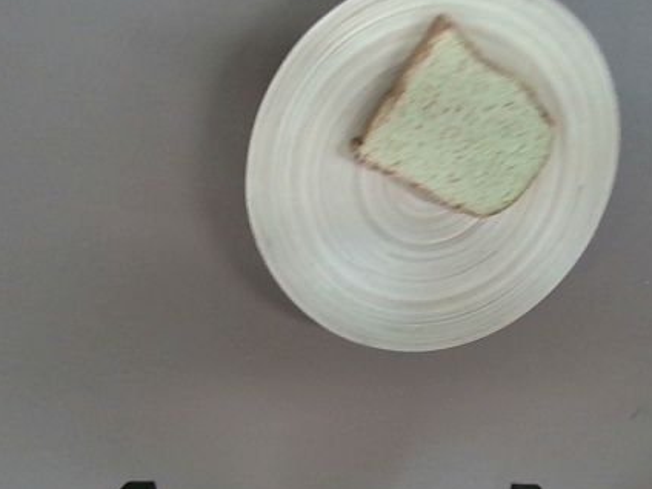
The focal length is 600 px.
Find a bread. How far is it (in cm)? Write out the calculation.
Position in the image: (457, 128)
Endpoints: (421, 194), (503, 73)
Size in the image = √((503 − 421)² + (194 − 73)²) = 146 px
Actual size ≈ 10.9 cm
Distance from the camera = focal length × actual size ÷ size in the image = 600 × 10.9 ÷ 146 = 44.8 cm
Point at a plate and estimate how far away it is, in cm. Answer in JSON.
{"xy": [335, 209], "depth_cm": 48.2}
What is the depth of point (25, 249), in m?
0.453
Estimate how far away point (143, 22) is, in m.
0.406
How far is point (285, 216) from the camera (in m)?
0.459
